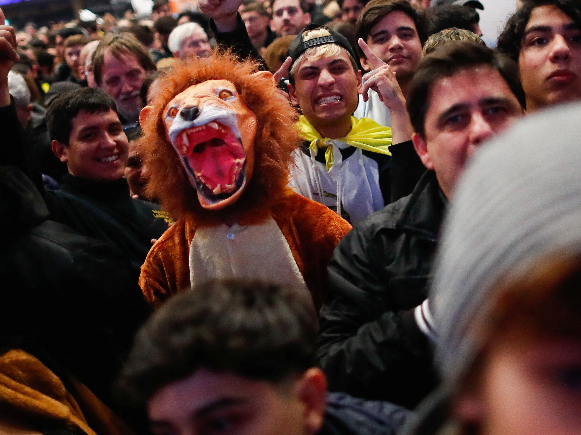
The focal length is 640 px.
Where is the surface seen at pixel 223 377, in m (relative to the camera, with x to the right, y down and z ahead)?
(-0.10, 0.25, 0.99)

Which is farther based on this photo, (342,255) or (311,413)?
(342,255)

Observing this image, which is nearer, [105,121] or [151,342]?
[151,342]

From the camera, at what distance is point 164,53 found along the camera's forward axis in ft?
19.2

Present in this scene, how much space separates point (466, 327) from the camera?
555 mm

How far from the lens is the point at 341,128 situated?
2613 millimetres

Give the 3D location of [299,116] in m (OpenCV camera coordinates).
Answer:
(0.04, -0.38, 2.39)

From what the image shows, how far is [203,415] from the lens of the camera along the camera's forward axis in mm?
973

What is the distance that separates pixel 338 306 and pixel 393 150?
708 millimetres

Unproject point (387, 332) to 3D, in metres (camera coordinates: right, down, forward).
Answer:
(0.23, 0.27, 1.47)

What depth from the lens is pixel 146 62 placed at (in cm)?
378

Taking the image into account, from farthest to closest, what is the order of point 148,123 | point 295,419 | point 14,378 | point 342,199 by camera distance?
1. point 342,199
2. point 148,123
3. point 14,378
4. point 295,419

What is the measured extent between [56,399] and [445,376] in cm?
138

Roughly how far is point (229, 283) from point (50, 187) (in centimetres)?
220

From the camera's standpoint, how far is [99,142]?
2.59 metres

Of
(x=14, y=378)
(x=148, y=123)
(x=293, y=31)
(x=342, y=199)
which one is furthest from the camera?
(x=293, y=31)

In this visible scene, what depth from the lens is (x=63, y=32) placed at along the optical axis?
8.99 m

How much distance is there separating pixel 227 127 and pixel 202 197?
0.22m

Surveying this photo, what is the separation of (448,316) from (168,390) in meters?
0.57

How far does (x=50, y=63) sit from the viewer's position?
7.41m

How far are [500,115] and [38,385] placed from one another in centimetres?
139

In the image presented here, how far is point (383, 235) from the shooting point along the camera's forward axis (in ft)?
5.59

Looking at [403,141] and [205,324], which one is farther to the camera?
[403,141]
